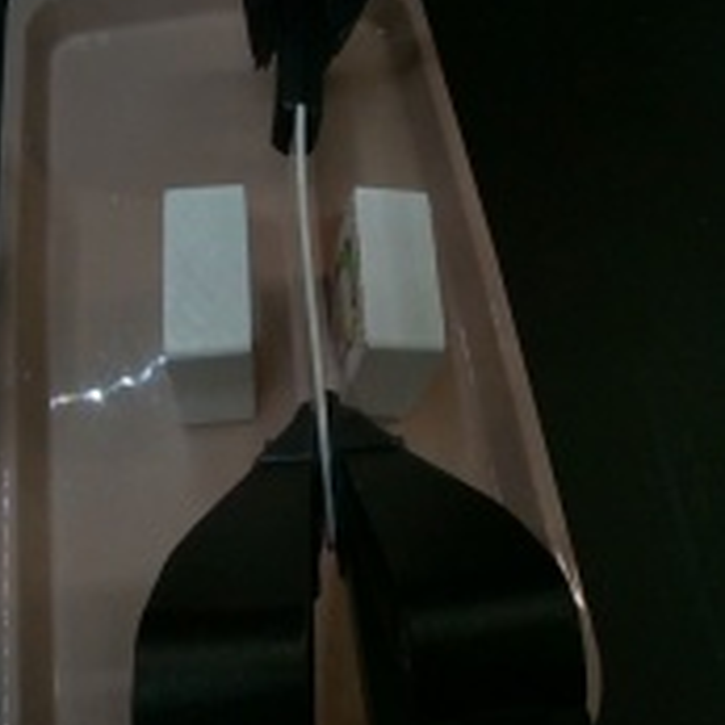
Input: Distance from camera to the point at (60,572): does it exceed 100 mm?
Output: yes
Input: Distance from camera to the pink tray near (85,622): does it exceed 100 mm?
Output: yes
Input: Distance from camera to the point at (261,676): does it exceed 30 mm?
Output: yes
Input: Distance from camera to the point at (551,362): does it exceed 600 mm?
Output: no
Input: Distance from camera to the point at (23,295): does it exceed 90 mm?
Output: yes
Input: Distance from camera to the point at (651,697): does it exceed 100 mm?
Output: yes
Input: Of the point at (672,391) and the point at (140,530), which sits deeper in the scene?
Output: the point at (672,391)
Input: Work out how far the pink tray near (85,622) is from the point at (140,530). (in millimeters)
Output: 25 mm
